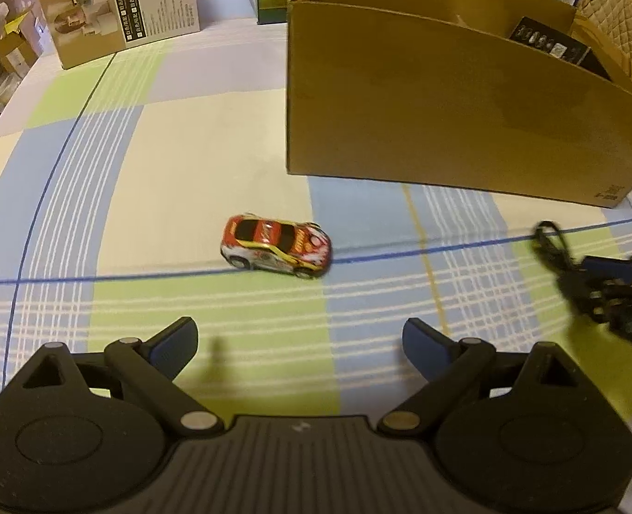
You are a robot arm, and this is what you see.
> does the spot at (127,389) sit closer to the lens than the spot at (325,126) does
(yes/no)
Yes.
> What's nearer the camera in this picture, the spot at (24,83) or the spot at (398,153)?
spot at (398,153)
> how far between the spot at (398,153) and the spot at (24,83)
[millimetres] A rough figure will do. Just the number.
455
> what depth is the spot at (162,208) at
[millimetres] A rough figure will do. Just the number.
217
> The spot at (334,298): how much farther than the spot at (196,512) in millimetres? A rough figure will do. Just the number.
161
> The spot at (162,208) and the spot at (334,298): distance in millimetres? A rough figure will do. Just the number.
128
